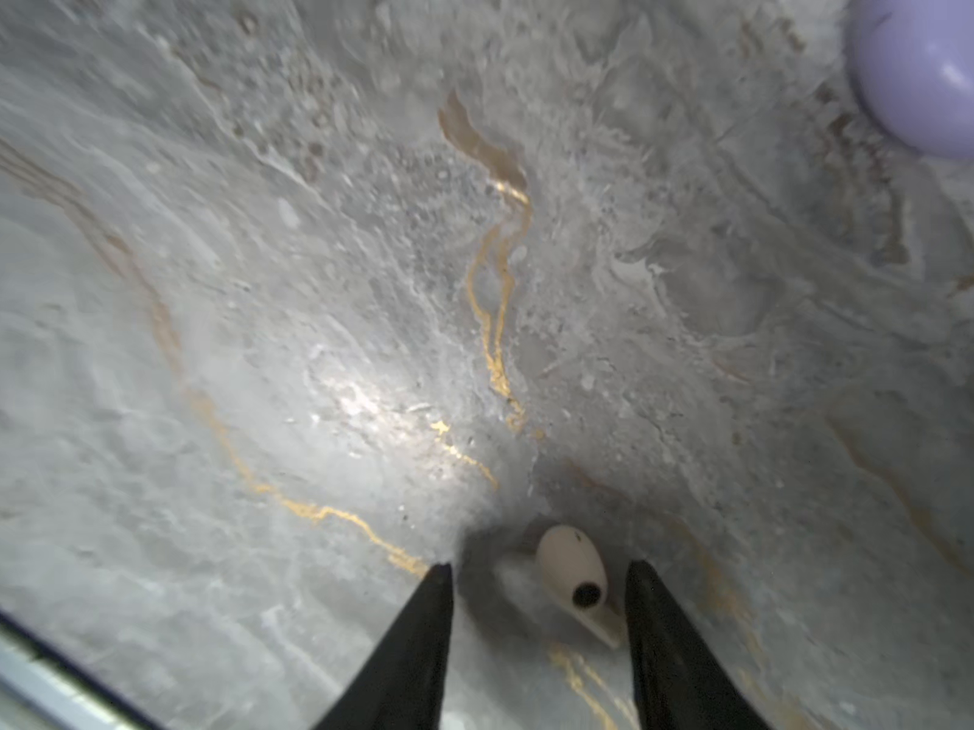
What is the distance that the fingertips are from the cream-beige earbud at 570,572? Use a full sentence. From the fingertips, the distance to the cream-beige earbud at 570,572 comes to 0.4 in.
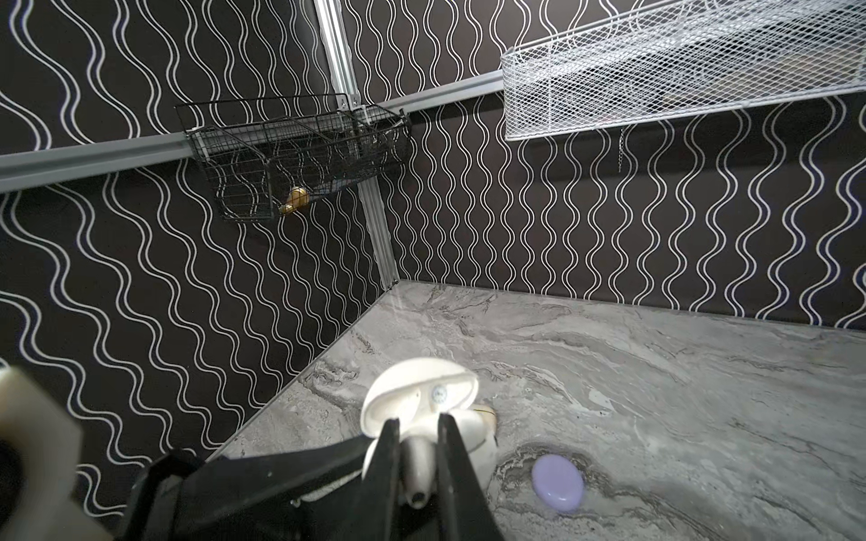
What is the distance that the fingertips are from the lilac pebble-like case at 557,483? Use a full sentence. From the fingertips, the distance to the lilac pebble-like case at 557,483 comes to 11.9 in.
